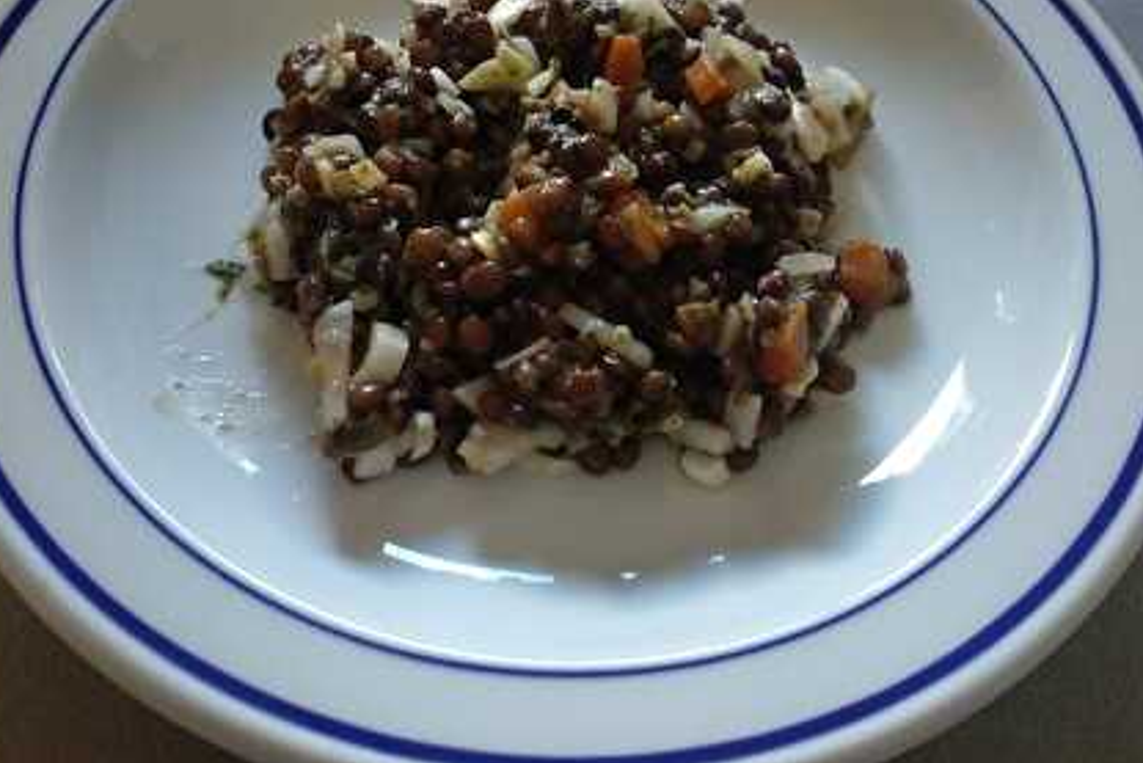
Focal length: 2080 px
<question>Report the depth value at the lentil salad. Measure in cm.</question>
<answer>34.1</answer>
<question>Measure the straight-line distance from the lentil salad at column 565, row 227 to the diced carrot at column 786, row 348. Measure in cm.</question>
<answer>4.1</answer>
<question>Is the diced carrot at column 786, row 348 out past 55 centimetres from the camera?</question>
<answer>nope</answer>
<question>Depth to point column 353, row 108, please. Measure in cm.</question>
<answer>36.6</answer>
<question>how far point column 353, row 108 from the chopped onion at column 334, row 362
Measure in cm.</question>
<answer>5.1</answer>
